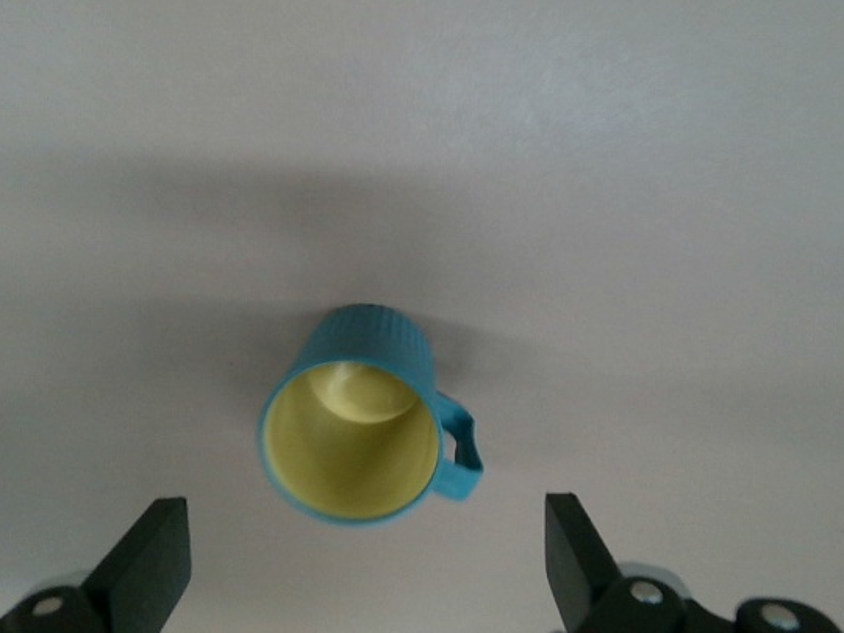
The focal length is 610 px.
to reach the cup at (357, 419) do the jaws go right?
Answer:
nope
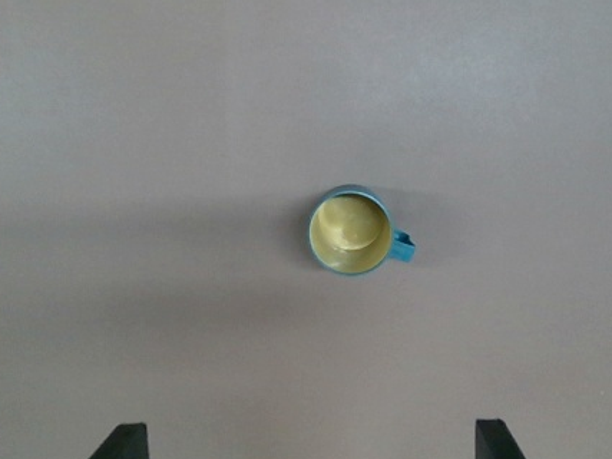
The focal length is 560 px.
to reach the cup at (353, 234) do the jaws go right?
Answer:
yep
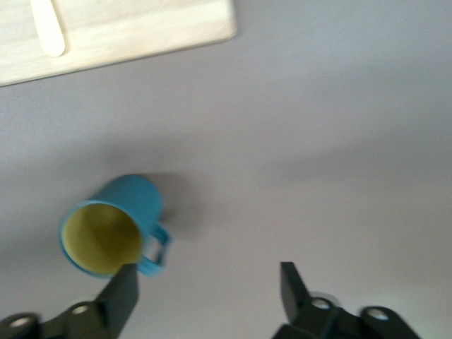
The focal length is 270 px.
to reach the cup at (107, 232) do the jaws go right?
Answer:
nope
